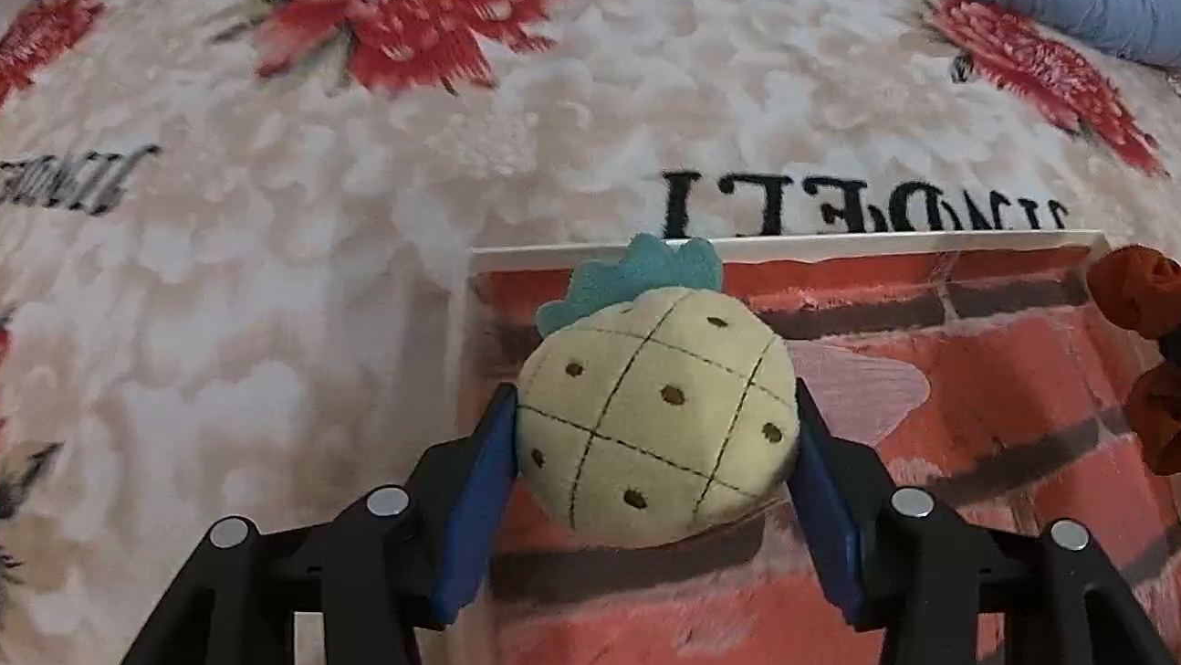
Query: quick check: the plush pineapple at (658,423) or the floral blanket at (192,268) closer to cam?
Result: The plush pineapple
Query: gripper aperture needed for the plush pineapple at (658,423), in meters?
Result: 0.056 meters
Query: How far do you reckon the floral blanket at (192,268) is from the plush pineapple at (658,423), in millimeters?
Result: 238 millimeters
